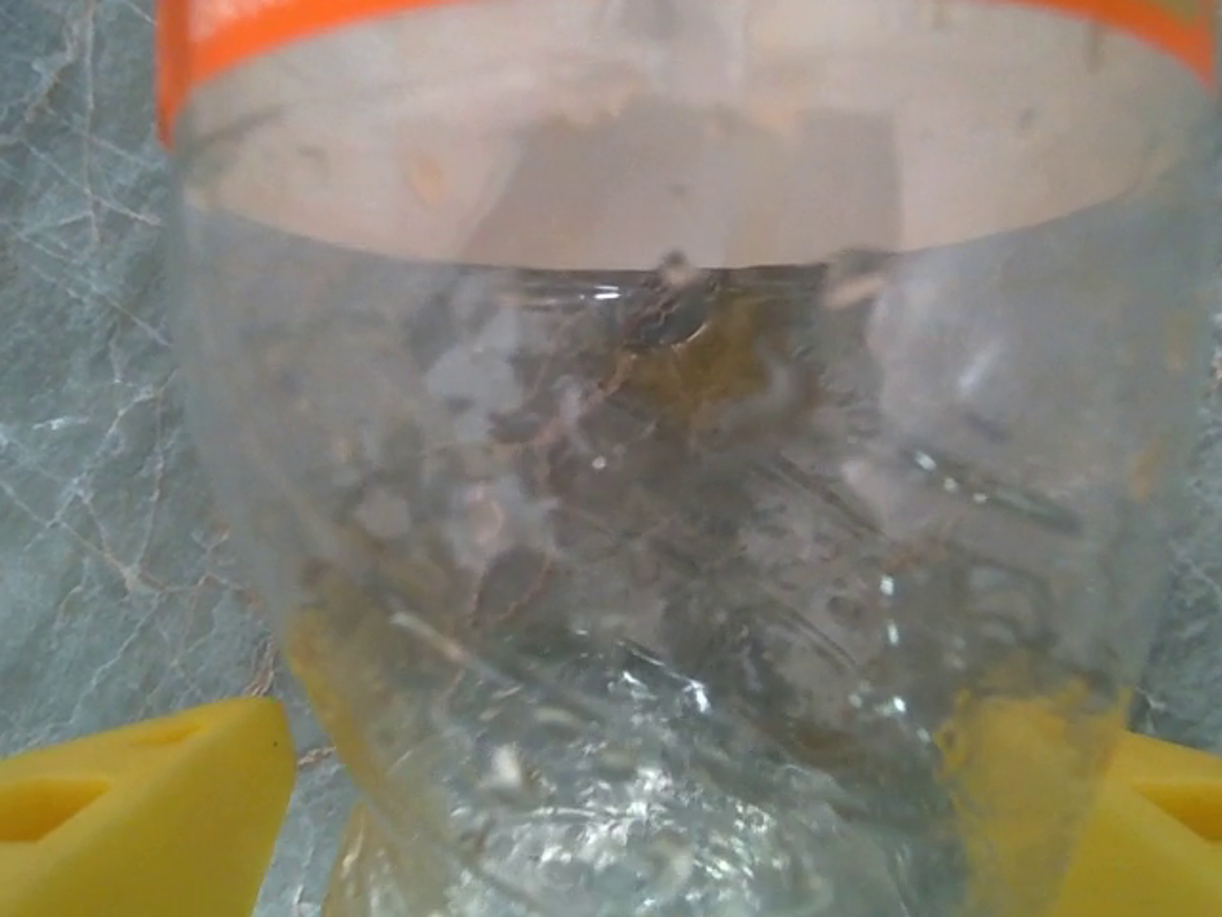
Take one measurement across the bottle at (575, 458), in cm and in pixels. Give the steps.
Real span ~ 13.4 cm
Opposite edges: (203, 458), (1184, 458)
Apparent span = 1184 - 203 = 981 px
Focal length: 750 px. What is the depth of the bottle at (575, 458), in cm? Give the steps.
Distance = focal length * real span / apparent span = 750 * 13.4 / 981 = 10.2 cm
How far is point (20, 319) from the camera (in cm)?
10.5
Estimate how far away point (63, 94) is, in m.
0.10
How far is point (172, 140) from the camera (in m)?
0.10
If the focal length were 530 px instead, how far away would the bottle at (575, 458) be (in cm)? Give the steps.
Distance = focal length * real span / apparent span = 530 * 13.4 / 981 = 7.2 cm
